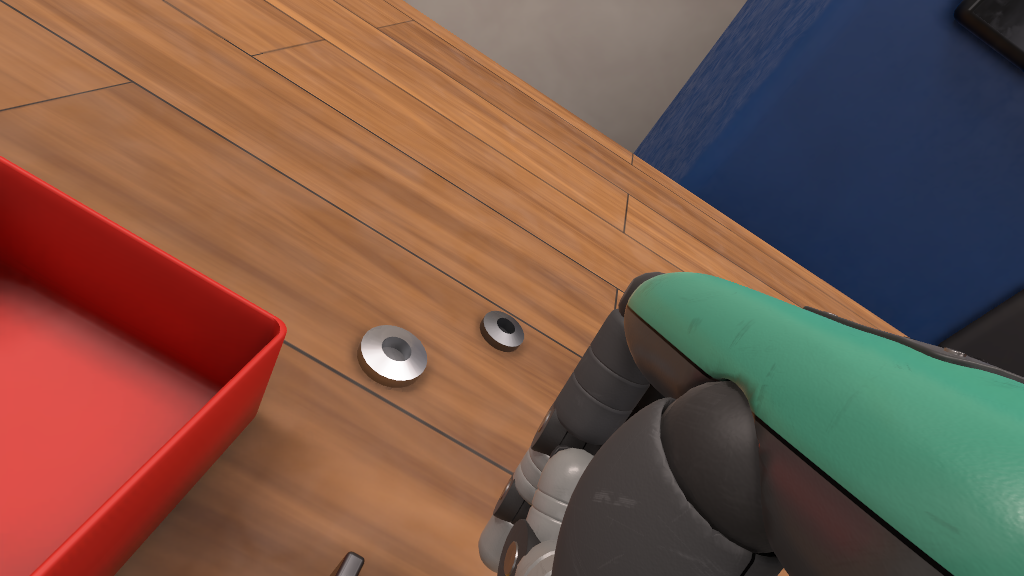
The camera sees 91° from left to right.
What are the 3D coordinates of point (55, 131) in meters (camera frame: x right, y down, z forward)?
(-0.291, -0.100, 0.324)

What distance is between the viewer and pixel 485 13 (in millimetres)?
2318

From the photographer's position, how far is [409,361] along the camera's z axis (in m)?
0.322

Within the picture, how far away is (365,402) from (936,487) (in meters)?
0.278

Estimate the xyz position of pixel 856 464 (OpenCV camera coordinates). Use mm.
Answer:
(45, 23, 67)

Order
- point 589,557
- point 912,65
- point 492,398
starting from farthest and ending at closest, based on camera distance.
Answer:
point 912,65, point 492,398, point 589,557

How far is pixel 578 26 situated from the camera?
2258 mm

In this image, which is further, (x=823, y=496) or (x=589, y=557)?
(x=589, y=557)

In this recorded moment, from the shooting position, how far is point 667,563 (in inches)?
3.44

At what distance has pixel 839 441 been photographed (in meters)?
0.070

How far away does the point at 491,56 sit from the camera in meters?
2.409

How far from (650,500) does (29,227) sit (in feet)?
0.934

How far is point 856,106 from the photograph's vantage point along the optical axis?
3.392ft

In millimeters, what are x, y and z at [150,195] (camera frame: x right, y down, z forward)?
(-232, -59, 326)

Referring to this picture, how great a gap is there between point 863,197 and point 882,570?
130.8 cm

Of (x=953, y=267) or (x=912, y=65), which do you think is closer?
(x=912, y=65)

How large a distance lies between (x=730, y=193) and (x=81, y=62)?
3.790ft

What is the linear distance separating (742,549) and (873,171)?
1.279 m

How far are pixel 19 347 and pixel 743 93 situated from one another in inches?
50.81

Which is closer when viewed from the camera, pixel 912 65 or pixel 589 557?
pixel 589 557

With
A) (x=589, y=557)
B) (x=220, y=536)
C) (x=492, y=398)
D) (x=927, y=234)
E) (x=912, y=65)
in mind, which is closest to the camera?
(x=589, y=557)

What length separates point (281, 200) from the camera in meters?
0.384

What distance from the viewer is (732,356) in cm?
9.7
